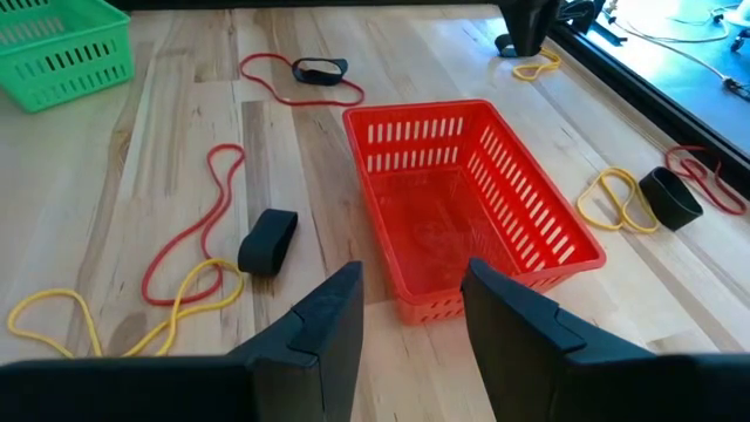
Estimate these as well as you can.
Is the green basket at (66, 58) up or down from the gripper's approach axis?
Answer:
You'd move up.
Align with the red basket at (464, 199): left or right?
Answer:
Right, no doubt.
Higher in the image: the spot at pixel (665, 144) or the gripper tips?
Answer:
In the image, the spot at pixel (665, 144) appears higher than the gripper tips.
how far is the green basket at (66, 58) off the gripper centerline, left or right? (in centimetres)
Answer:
That's 27.1 centimetres left.
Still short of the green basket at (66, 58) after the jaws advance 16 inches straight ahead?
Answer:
no
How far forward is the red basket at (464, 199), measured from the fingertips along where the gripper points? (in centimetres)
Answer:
Around 18.1 centimetres forward.
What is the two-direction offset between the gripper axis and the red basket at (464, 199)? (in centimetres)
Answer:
Shift 5.1 centimetres right and 3.7 centimetres down.
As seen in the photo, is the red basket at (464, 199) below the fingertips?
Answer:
No.
